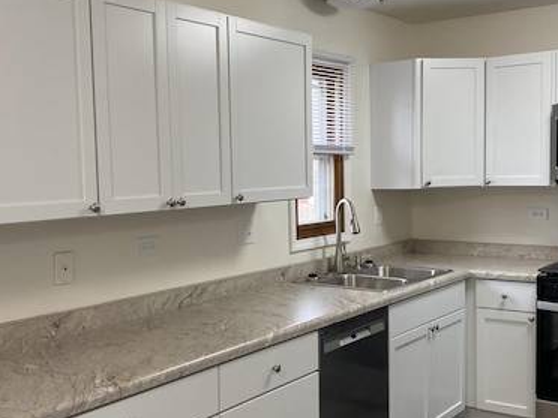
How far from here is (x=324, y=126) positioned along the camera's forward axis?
3.92 m

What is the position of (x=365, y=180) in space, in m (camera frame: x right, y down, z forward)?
(0.52, -0.17, 4.33)

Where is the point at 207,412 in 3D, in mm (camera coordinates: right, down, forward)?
(-225, 645, 2245)

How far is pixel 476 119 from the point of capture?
4203 millimetres

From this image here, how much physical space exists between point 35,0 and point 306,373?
1.60m

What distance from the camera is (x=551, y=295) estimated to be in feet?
12.1

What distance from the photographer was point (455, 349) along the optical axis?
3.86 meters

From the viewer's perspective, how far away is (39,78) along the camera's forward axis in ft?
6.88

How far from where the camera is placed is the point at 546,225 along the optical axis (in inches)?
171

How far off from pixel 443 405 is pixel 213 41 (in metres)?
2.26

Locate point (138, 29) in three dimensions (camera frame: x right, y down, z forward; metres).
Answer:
(-0.47, -0.60, 2.40)

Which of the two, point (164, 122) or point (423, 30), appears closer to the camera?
point (164, 122)

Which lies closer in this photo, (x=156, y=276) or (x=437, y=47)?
(x=156, y=276)

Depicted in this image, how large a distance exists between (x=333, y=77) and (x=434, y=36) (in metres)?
1.06

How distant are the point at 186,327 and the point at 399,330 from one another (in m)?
1.13

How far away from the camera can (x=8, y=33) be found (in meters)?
2.01

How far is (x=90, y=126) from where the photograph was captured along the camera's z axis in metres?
2.25

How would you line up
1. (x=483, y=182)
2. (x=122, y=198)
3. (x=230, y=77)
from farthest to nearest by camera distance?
1. (x=483, y=182)
2. (x=230, y=77)
3. (x=122, y=198)

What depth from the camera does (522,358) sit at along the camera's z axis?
384 centimetres

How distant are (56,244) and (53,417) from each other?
877 mm

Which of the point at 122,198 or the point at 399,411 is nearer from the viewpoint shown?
the point at 122,198

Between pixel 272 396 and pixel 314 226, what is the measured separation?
148cm

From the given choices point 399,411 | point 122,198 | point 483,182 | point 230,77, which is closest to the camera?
point 122,198
